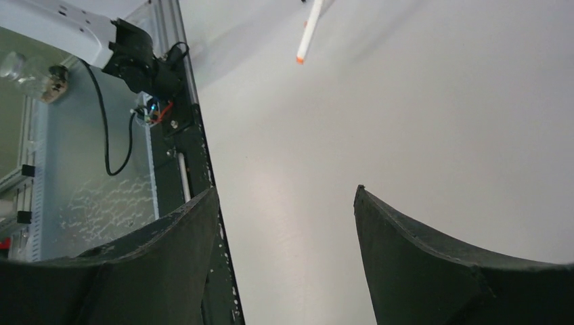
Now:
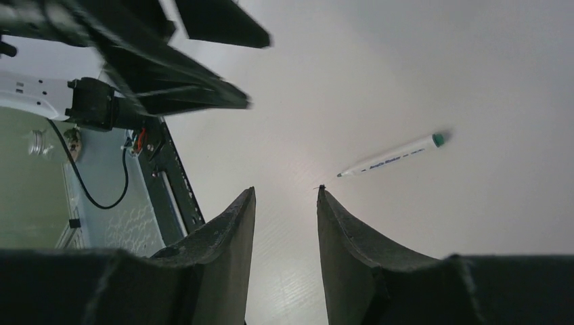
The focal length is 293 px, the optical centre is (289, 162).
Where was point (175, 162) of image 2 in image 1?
[201, 149]
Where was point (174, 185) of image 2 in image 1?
[193, 171]
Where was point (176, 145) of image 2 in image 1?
[206, 132]
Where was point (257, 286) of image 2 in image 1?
[273, 302]
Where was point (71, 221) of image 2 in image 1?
[25, 166]
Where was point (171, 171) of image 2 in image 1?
[192, 156]
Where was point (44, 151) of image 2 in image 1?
[20, 79]
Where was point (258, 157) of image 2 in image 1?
[310, 178]
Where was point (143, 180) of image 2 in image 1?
[151, 154]
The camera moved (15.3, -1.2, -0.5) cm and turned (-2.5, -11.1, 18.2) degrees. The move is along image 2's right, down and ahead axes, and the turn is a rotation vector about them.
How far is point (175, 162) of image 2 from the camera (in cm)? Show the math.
Same point in image 1: (201, 149)
Lens distortion: small
With the camera's turn undone = (201, 149) rotated by (2.5, 11.1, -18.2) degrees = (258, 155)
Shift in x = 258 - 175 = 83 px
Pixels from centre = 258 - 289 = -31 px
Depth = (focal length · move right - pixels from centre · move ahead) / shift = (293 · 15.3 - (-31) · (-0.5)) / 83 = (4482.9 - 15.5) / 83 = 4467.4 / 83 = 53.8 cm
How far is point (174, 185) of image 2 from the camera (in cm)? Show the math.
Same point in image 1: (193, 171)
Lens distortion: small
With the camera's turn undone = (193, 171) rotated by (2.5, 11.1, -18.2) degrees = (257, 178)
Shift in x = 257 - 174 = 83 px
Pixels from centre = 257 - 289 = -32 px
Depth = (focal length · move right - pixels from centre · move ahead) / shift = (293 · 15.3 - (-32) · (-0.5)) / 83 = (4482.9 - 16) / 83 = 4466.9 / 83 = 53.8 cm
